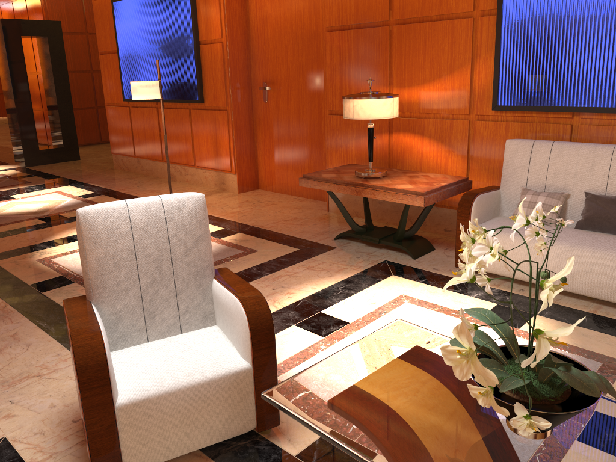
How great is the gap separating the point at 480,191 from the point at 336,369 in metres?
2.44

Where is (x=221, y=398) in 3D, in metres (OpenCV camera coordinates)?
(-0.34, 0.73, 2.07)

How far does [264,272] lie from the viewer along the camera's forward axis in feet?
13.3

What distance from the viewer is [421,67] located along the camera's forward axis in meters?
4.59

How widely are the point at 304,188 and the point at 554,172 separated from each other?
10.6 ft

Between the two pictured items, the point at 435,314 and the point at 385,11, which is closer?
the point at 435,314

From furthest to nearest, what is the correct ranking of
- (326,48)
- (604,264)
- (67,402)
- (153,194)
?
(153,194), (326,48), (604,264), (67,402)

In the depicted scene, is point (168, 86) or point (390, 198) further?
point (168, 86)

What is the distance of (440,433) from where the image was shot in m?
1.48

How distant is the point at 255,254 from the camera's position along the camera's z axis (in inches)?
176

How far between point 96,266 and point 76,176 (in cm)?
682

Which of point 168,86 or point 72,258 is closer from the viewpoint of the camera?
point 72,258

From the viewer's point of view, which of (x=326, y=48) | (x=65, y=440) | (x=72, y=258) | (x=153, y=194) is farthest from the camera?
(x=153, y=194)

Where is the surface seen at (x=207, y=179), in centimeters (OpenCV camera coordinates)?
(-135, -41, 719)

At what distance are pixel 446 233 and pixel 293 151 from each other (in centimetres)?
233

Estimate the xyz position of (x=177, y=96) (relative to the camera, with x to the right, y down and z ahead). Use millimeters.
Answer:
(-1735, -1507, 7102)

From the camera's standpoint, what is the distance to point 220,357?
7.05ft

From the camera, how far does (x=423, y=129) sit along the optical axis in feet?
15.4

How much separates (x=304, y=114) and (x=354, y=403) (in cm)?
486

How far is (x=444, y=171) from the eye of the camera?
4648mm

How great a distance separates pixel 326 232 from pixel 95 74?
9178mm

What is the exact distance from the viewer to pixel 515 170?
3.91m

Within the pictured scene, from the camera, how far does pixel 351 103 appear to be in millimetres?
4177
